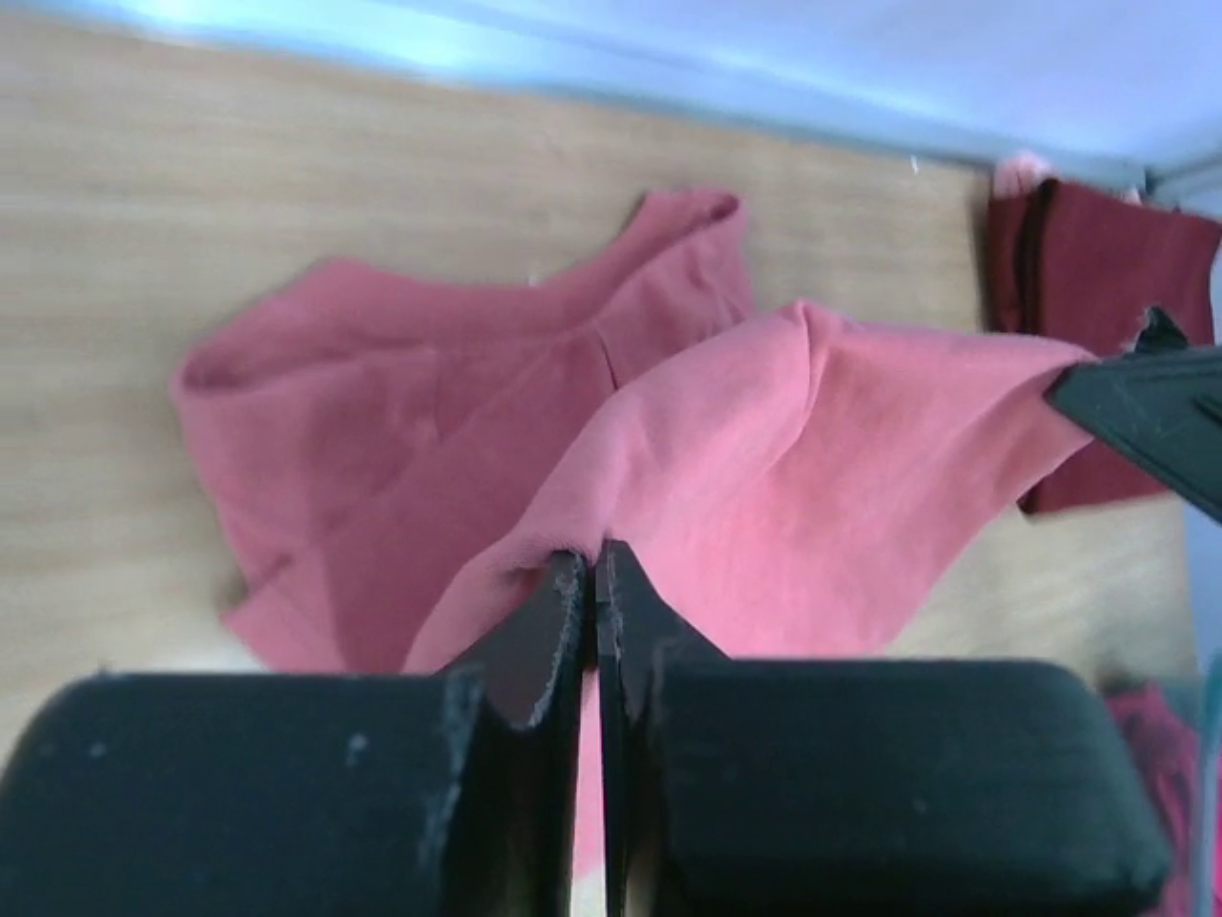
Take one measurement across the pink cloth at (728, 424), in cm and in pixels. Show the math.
Real size ≈ 27.1 cm
Opposite edges: (190, 446), (1052, 412)
Apparent size = √((1052 - 190)² + (446 - 412)²) = 863 px
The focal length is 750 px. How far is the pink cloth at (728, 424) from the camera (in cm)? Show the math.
Depth = focal length × real size / apparent size = 750 × 27.1 / 863 = 23.6 cm
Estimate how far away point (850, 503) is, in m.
0.239
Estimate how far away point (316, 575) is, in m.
0.253
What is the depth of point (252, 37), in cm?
26.1
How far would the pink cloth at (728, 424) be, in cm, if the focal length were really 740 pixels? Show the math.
Depth = focal length × real size / apparent size = 740 × 27.1 / 863 = 23.2 cm
